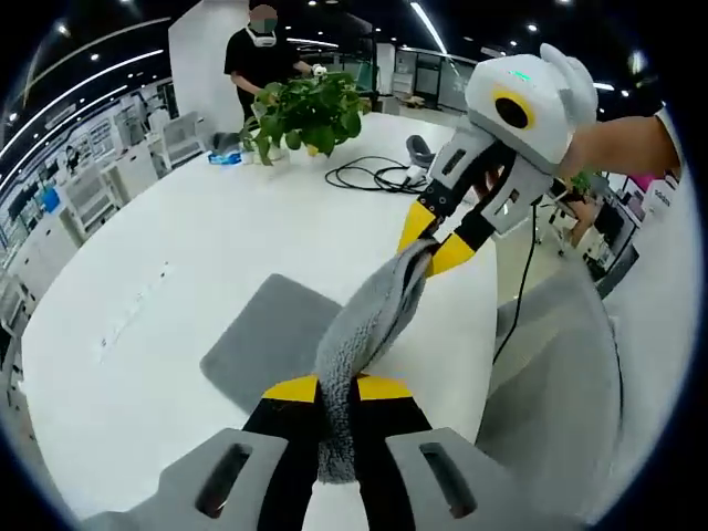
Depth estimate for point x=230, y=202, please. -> Looks like 21.2 in.
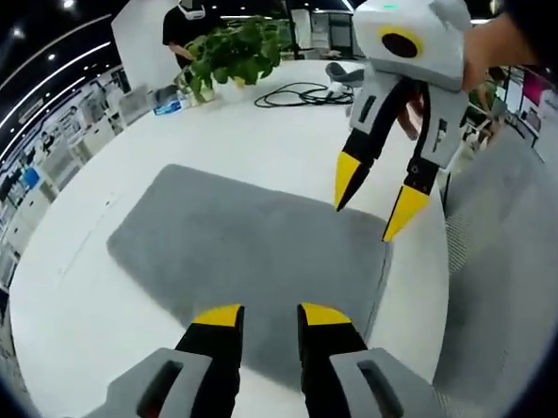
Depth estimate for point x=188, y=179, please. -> Looks like 12.7 in.
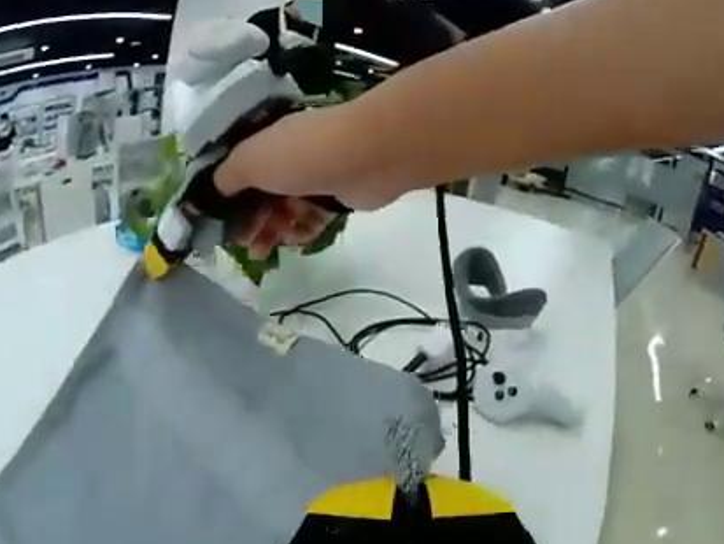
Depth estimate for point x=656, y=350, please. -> Looks like 79.6 in.
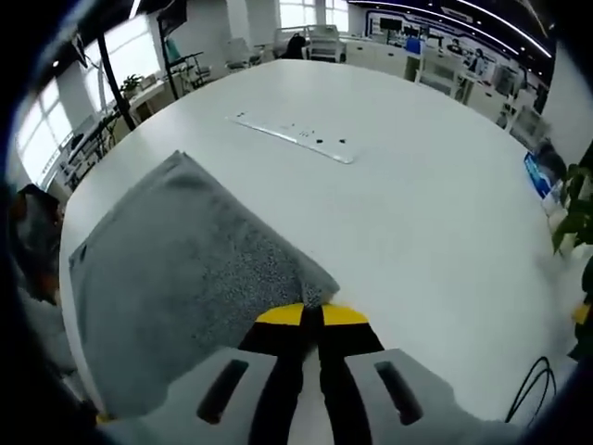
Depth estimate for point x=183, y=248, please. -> Looks like 6.2 in.
